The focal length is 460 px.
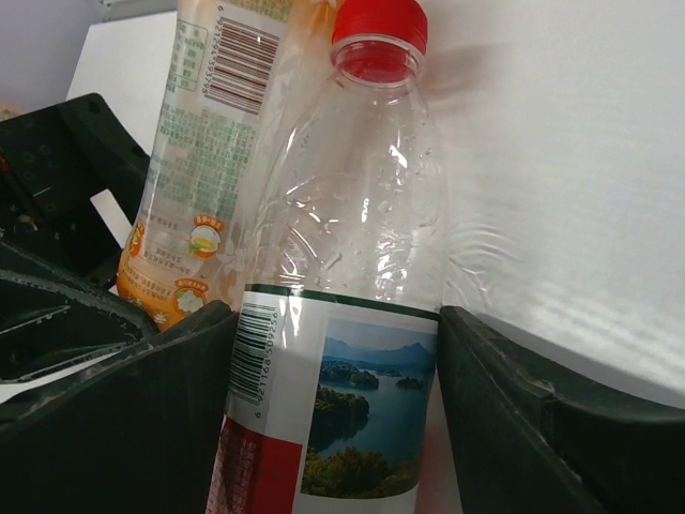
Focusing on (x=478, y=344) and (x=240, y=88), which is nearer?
(x=478, y=344)

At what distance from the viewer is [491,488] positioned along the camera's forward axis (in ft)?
0.306

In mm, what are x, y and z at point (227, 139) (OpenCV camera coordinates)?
(-38, -39, 152)

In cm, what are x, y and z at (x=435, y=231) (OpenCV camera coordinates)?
(2.7, -0.7, 13.2)

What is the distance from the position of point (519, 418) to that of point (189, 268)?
11.9 cm

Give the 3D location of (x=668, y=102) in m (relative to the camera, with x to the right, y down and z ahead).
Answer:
(0.088, -0.042, 0.122)

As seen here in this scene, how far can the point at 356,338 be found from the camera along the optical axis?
0.371ft

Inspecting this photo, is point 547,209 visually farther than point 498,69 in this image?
No

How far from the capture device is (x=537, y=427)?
0.071 m

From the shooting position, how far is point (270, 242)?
0.126 meters

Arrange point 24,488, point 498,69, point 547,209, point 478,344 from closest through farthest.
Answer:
point 24,488
point 478,344
point 547,209
point 498,69

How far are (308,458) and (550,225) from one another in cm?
9.5

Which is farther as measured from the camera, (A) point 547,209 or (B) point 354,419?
(A) point 547,209

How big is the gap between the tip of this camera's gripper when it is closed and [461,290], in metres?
0.043

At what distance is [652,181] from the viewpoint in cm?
12.1

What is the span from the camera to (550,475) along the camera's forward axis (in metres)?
0.067

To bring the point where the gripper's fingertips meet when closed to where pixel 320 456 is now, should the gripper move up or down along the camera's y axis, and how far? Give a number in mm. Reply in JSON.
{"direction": "down", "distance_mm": 30}

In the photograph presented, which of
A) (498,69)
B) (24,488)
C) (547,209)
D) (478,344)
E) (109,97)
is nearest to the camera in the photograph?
(24,488)

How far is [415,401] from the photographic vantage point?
11.9 centimetres

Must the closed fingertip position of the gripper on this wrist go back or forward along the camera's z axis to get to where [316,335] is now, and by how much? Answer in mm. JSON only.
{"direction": "back", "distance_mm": 36}

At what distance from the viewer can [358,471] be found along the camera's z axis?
0.112 metres

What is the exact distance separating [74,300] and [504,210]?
0.158 meters

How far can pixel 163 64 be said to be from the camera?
1.248 feet

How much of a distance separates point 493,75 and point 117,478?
0.160 meters

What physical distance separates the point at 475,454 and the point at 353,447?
0.028 metres

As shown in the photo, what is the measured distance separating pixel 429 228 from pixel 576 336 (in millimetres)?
50

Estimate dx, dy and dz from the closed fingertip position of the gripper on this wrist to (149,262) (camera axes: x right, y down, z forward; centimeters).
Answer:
(-6.5, -1.6, 1.0)
